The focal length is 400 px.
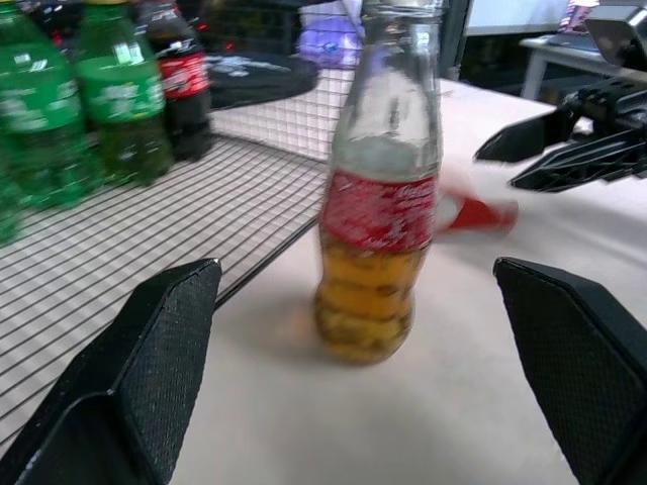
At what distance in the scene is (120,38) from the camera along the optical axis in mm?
308

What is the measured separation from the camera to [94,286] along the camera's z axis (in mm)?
258

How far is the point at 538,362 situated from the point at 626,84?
0.953 ft

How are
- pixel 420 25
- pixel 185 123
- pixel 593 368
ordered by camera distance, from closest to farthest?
pixel 593 368, pixel 420 25, pixel 185 123

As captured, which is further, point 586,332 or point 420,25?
point 420,25

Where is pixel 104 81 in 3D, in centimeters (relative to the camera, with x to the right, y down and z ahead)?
(-17.3, -12.7, 31.1)

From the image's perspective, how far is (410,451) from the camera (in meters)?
0.182

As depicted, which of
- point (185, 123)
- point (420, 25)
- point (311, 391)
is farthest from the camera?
point (185, 123)

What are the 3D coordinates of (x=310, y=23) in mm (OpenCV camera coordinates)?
(-27, -431, 780)

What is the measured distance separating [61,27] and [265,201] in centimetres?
20.3

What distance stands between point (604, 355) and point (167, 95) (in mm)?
393

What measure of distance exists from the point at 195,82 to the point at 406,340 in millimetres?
310

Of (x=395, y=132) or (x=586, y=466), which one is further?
(x=395, y=132)

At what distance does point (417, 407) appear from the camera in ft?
0.658

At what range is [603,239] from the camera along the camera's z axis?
1.060ft

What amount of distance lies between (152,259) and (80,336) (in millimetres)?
74

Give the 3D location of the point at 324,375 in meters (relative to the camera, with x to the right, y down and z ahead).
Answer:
(0.000, 0.071, 0.213)

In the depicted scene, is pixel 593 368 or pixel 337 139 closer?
pixel 593 368

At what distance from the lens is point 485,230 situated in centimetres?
32.6

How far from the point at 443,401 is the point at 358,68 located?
0.166 metres

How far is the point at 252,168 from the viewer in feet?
1.354

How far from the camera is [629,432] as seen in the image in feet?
0.198

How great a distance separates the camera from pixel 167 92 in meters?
0.368
